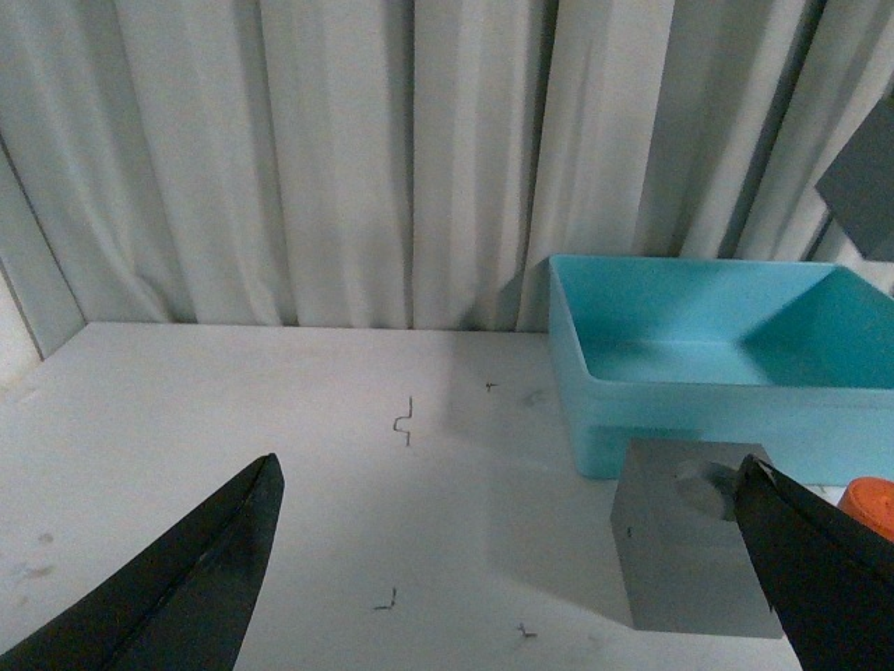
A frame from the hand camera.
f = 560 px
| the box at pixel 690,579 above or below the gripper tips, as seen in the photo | below |
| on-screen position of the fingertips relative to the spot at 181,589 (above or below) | above |
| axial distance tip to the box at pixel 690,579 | 130 millimeters |
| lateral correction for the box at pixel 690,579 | right |
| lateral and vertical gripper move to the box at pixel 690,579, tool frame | right 131 millimeters; down 206 millimeters |
